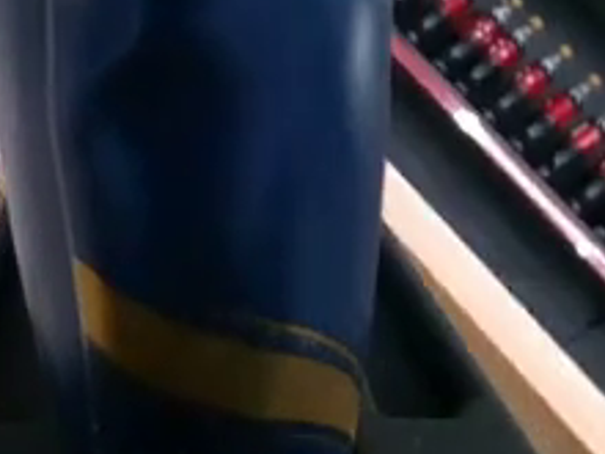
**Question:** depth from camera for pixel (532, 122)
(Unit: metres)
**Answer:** 2.34 m

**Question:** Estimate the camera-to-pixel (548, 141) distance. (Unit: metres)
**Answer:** 2.34 m

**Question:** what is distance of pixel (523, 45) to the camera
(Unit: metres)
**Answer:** 2.35 m

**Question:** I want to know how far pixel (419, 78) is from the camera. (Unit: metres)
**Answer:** 2.19 m

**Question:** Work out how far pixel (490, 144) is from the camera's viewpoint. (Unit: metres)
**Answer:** 2.19 m

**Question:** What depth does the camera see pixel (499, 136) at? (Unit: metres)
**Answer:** 2.20 m

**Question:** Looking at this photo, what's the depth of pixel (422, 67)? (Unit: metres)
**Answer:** 2.22 m

